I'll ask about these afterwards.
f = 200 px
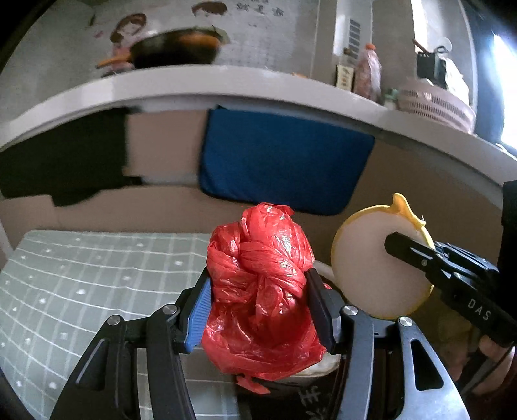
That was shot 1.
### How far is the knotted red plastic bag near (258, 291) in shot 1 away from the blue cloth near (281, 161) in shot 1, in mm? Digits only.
328

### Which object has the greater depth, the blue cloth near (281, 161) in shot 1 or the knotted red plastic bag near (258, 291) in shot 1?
blue cloth

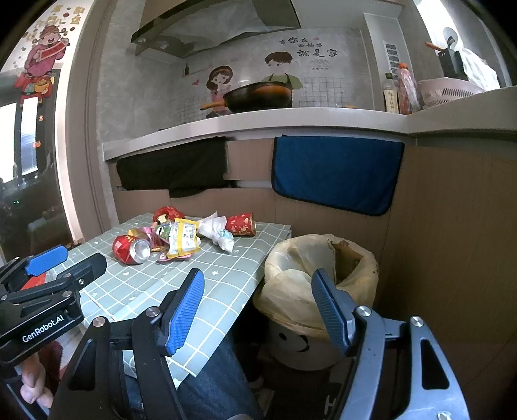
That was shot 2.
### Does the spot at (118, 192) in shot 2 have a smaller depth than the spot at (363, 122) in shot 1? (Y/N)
N.

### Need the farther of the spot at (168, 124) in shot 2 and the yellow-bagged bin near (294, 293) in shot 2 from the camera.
spot at (168, 124) in shot 2

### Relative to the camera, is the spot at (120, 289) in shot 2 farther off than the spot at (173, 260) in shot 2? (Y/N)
N.

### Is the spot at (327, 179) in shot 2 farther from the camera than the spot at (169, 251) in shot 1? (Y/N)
Y.

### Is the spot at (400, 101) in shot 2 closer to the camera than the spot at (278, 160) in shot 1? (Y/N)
N.

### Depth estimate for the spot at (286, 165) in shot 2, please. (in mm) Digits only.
551

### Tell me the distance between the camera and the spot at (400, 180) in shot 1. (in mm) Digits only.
355

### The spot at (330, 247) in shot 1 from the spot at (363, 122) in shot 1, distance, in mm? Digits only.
354

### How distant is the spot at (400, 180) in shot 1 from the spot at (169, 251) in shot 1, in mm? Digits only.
518

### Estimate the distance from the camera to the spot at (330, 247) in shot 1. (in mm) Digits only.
548

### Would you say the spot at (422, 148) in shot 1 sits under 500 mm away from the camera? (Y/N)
Y.

